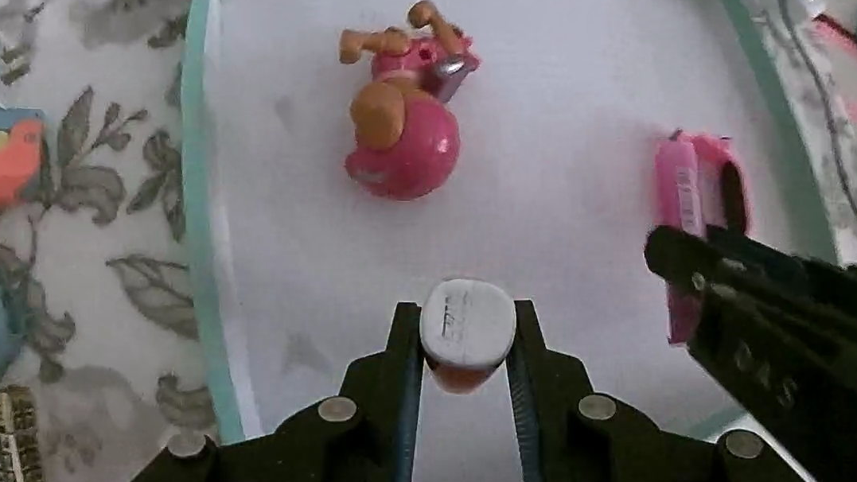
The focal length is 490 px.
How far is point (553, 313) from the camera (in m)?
0.187
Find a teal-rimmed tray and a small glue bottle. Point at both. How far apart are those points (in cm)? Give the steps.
Teal-rimmed tray: pixel (193, 90), depth: about 15.1 cm
Small glue bottle: pixel (467, 336), depth: about 9.9 cm
Difference in the image plane: about 11.5 cm
Depth difference = 15.1 - 9.9 = 5.2 cm
Straight-line distance = sqrt(difference in the image plane^2 + depth difference^2) = sqrt(11.5^2 + 5.2^2) = 12.6 cm
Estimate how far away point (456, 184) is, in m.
0.192
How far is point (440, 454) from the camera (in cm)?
16.1
